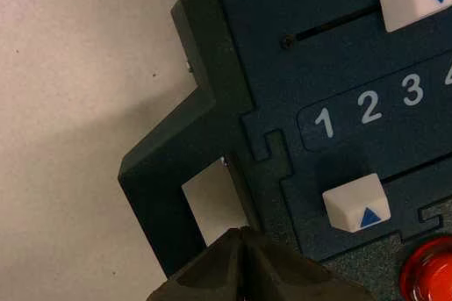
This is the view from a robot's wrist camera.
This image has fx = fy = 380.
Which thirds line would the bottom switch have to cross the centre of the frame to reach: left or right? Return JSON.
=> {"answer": "left"}
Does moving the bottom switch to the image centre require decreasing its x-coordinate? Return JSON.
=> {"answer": "yes"}
